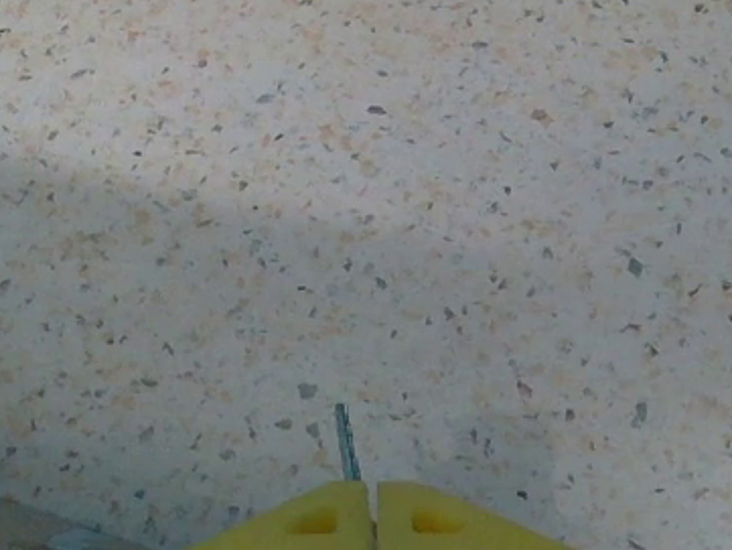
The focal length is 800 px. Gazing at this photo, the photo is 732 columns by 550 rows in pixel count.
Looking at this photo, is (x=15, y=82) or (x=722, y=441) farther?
(x=15, y=82)

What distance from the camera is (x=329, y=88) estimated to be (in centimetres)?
19.8

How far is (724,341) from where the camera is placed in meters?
0.17

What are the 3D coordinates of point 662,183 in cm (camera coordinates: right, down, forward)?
(6.8, -2.1, 18.1)

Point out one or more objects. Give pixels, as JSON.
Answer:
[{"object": "key", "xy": [345, 441]}]

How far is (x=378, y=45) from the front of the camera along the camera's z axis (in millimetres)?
200

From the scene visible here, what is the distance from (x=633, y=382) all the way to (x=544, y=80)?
0.244ft

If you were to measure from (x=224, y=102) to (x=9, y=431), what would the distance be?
0.10 m

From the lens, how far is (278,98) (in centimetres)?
20.0

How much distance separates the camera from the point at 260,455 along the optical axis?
0.18 meters

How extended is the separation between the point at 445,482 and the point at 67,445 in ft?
0.28

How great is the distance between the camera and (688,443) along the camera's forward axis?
16.7 cm

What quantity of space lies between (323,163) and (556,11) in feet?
0.23

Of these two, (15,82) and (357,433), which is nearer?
(357,433)

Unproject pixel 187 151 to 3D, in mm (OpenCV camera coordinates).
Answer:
(-45, -31, 200)

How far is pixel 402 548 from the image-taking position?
0.248ft

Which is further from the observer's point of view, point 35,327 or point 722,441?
point 35,327

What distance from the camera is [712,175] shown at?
18.0 centimetres
